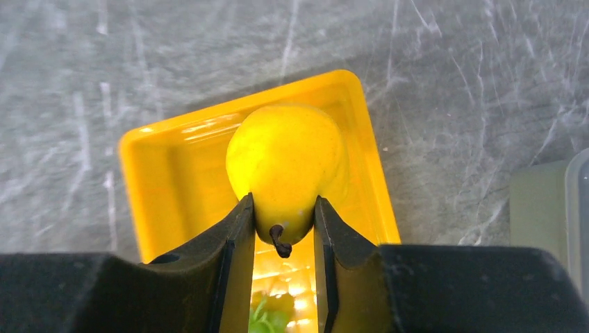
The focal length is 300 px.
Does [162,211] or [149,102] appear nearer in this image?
[162,211]

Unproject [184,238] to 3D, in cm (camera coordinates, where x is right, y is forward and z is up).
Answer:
(-13.3, 34.5, -8.4)

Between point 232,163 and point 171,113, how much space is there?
246 millimetres

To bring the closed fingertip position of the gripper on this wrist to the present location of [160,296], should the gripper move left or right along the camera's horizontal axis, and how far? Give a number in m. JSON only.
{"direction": "left", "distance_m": 0.017}

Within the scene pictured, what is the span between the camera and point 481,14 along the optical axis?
31.7 centimetres

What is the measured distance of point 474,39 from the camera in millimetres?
318

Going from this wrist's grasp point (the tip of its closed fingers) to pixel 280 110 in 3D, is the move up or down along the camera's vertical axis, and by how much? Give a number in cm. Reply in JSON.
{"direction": "up", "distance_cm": 4.7}

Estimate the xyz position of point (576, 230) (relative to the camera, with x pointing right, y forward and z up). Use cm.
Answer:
(18.7, 20.2, -4.4)

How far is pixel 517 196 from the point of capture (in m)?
0.284

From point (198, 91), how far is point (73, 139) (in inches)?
7.02

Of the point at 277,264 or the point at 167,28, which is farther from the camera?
the point at 167,28

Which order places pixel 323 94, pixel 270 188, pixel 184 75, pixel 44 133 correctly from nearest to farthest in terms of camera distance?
pixel 270 188, pixel 323 94, pixel 184 75, pixel 44 133

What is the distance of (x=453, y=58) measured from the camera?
320 millimetres

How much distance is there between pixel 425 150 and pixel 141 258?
0.353m

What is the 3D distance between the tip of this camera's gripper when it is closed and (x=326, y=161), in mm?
28

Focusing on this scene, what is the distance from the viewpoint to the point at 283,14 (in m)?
0.346

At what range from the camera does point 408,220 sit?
0.323m

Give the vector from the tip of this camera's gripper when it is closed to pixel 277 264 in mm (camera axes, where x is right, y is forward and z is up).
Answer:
(-19, 188, -93)

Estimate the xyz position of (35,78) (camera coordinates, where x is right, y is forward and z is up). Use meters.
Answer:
(-0.346, 0.389, 0.114)

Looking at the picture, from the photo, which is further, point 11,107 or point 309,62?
point 11,107

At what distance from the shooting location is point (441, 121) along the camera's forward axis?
0.320 meters

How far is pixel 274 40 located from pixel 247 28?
37 mm

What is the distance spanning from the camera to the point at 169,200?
1.106 feet

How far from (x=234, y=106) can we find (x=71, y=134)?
0.812ft

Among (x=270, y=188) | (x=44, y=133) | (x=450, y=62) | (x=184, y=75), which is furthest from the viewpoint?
(x=44, y=133)

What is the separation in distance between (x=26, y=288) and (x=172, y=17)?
1.330 feet

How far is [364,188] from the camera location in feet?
1.066
